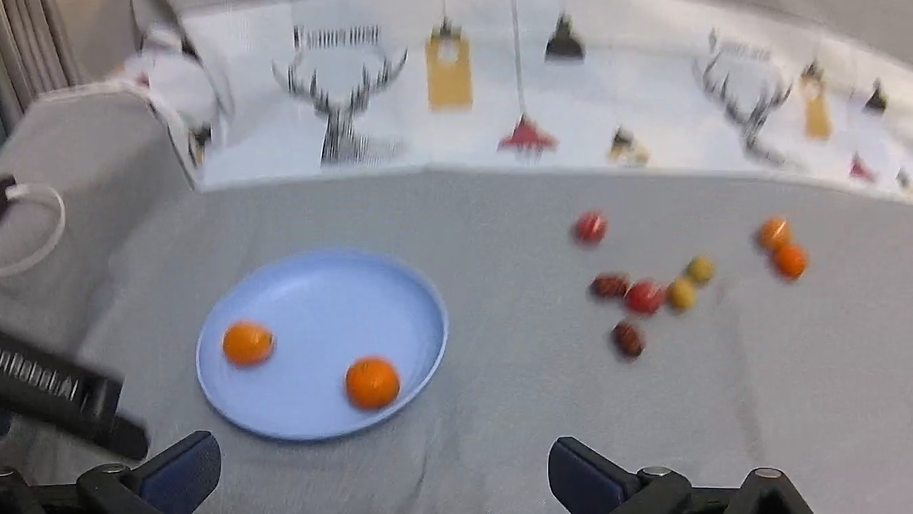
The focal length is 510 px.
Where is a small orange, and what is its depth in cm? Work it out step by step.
Pixel: (373, 383)
Edges: (345, 382), (399, 382)
Apparent size = 399 - 345 = 54 px
Actual size ≈ 3.8 cm
Distance from the camera = focal length · actual size / apparent size = 510 · 3.8 / 54 = 35.9 cm
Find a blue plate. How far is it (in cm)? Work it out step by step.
Pixel: (331, 309)
Edges: (200, 383), (444, 306)
Apparent size = √((444 - 200)² + (383 - 306)²) = 256 px
Actual size ≈ 19.9 cm
Distance from the camera = focal length · actual size / apparent size = 510 · 19.9 / 256 = 39.6 cm
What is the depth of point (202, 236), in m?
0.557
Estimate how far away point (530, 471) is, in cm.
31.1
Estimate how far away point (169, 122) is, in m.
0.573
